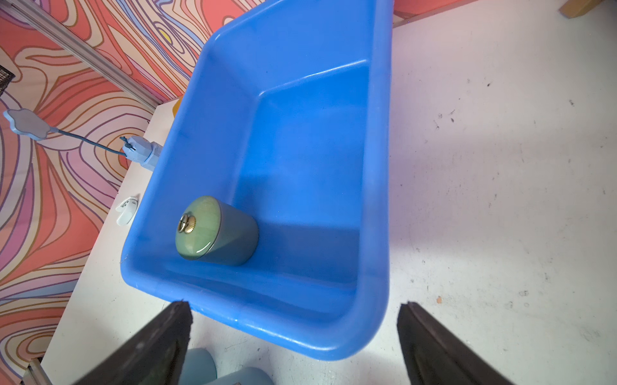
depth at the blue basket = 41.5 centimeters
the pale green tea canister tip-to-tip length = 10.8 centimeters
